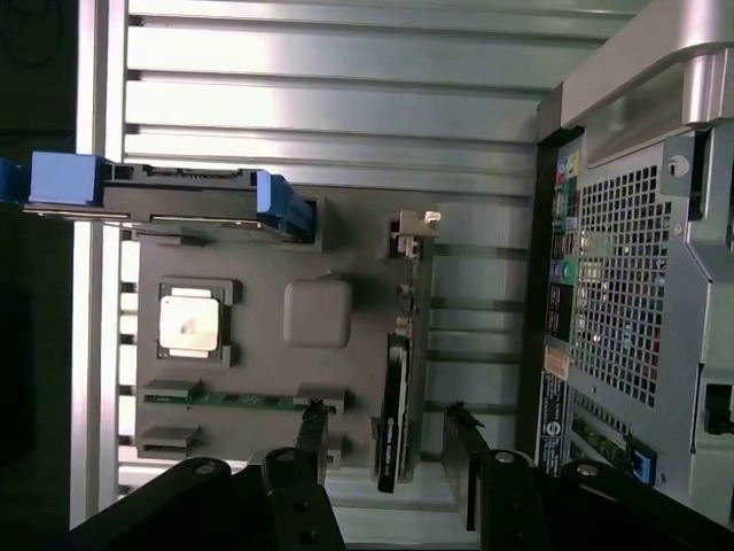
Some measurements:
Find the distance between pixel x=599, y=23 and the camera. Use mm. No need to be exact.

328 mm

Between pixel x=68, y=26 and pixel x=506, y=63, which is nearer the lens?

Pixel x=506, y=63

What distance is pixel x=270, y=301 from the camera at? Use mm. No need to be exact.

335 mm

I want to know how far pixel x=312, y=150 is from the camera. Use mm. No need to be exact.

337 mm

Find the distance between pixel x=537, y=344 and the camera. Use mm. No need to be exact.

326 mm

Distance from pixel x=312, y=150 to pixel x=270, y=301? Use mm. No need to be exact.

116 mm

